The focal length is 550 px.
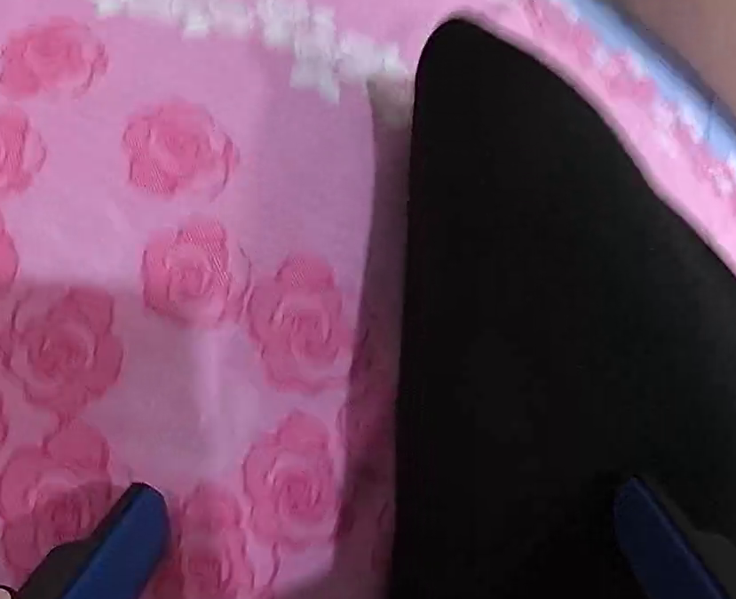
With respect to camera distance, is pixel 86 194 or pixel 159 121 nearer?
pixel 86 194

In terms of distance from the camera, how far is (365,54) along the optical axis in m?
0.220

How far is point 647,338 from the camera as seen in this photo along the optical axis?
142mm

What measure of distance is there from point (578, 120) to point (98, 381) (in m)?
0.168

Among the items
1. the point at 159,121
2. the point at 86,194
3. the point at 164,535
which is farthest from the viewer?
the point at 159,121

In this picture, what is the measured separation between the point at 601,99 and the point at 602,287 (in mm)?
288

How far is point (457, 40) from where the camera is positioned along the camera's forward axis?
185mm

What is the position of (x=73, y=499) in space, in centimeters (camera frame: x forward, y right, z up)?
(9.5, -6.1, -4.0)

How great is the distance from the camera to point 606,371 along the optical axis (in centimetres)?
13.5

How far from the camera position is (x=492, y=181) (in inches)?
6.14

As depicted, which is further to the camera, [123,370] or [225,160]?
[225,160]

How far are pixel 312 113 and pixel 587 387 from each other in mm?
129

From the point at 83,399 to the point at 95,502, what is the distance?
23 mm

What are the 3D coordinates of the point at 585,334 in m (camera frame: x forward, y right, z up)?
(0.138, 0.059, -0.009)

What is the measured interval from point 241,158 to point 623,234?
0.119 m

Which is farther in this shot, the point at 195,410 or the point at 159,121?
the point at 159,121

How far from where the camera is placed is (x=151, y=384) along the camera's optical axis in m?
0.116

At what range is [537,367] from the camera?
0.133m

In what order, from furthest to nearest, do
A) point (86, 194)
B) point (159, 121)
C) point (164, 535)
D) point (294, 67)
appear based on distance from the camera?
point (294, 67)
point (159, 121)
point (86, 194)
point (164, 535)

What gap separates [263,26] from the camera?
0.195 meters

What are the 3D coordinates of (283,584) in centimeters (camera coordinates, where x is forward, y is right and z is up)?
(11.0, -1.9, -6.4)

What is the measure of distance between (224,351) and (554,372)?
0.083 meters

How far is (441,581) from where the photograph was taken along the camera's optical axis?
0.109 meters
